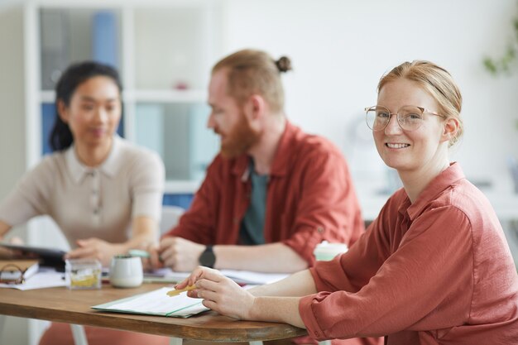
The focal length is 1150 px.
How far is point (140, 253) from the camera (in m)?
3.067
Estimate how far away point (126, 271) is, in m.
2.816
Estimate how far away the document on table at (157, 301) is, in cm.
253.8
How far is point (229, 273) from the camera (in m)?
2.971
